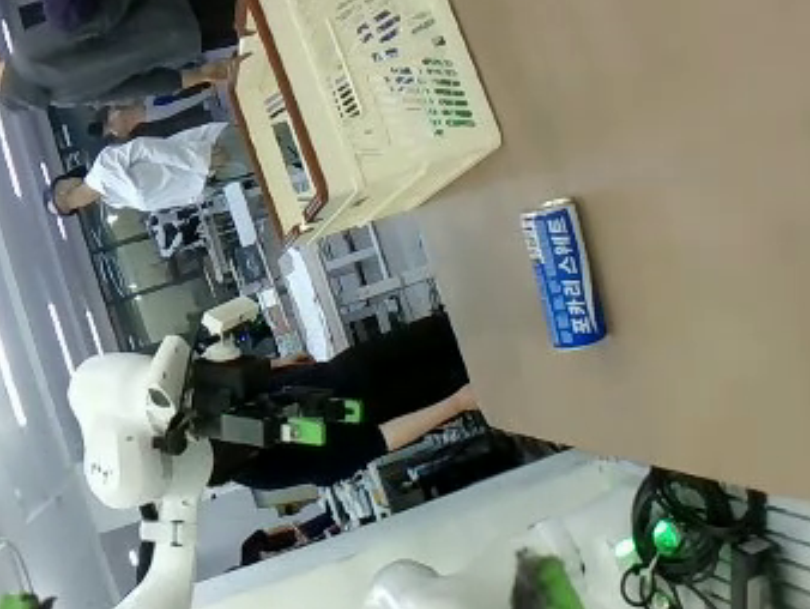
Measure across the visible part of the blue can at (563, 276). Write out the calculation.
Physical size ≈ 13.5 cm
Endpoints: (546, 205), (581, 347)
Size in the image = √((581 − 546)² + (347 − 205)²) = 146 px
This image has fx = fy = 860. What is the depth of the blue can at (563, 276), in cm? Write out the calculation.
Depth = focal length × physical size ÷ size in the image = 860 × 13.5 ÷ 146 = 79.5 cm
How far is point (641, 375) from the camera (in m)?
0.746
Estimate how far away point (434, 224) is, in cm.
120.8
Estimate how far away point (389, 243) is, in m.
4.749
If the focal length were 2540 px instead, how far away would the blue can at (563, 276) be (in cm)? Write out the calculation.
Depth = focal length × physical size ÷ size in the image = 2540 × 13.5 ÷ 146 = 234.9 cm
